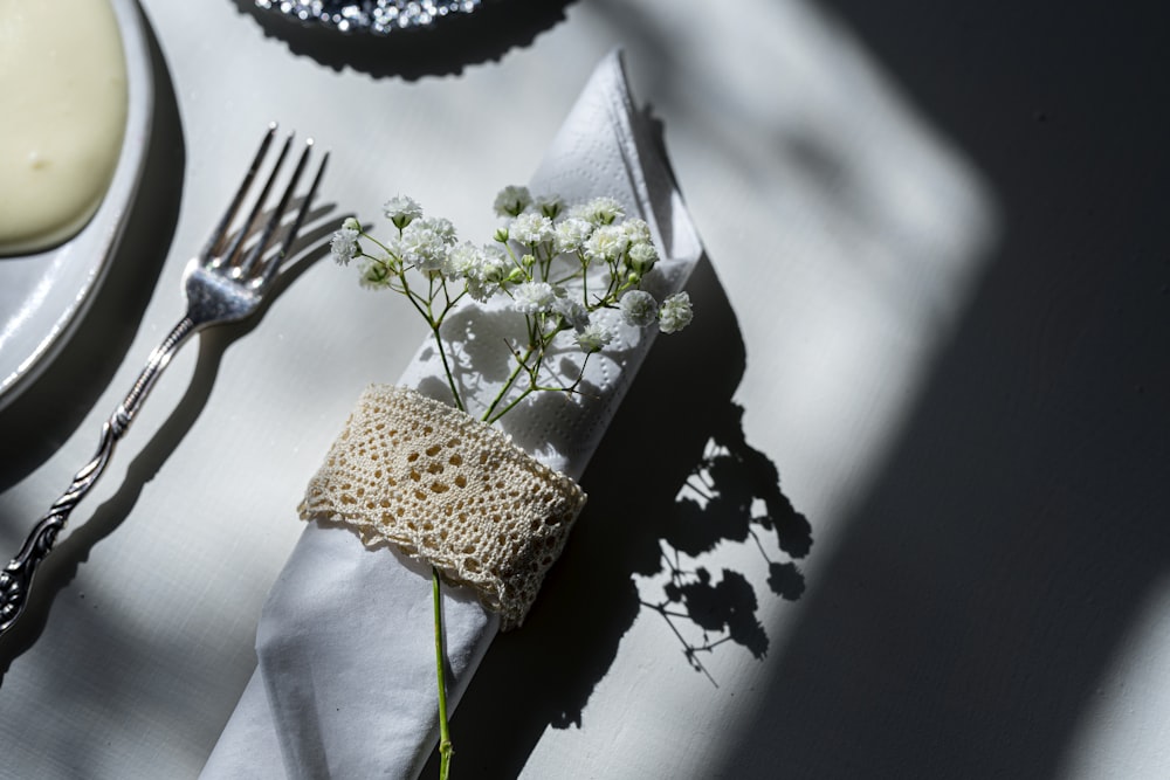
What's the distance from my viewpoint to the fork tine at (298, 218)? Use a full sentence. The fork tine at (298, 218) has a depth from the camera of 51.3 cm.
Distance, the fork tine at (298, 218) to point (958, 573)? Use a full sentence. The distance of the fork tine at (298, 218) from point (958, 573) is about 24.0 cm.
So how far away from us is the green flower stem at (447, 368) in this picture? Use a full sentence. The depth of the green flower stem at (447, 368) is 46.1 cm.
How far away from the viewer does the lace napkin ring sit? Use a full sentence. The camera's distance to the lace napkin ring comes out to 45.6 cm.
how far apart the lace napkin ring at (446, 495) and the green flower stem at (447, 368)
Use a full sentence. The direct distance between the lace napkin ring at (446, 495) and the green flower stem at (447, 368) works out to 3.7 cm.
Please determine how far apart the white flower cluster at (520, 270) and point (323, 387) are. Use a full sentence. Point (323, 387) lies at a distance from the white flower cluster at (520, 270) of about 9.7 cm.
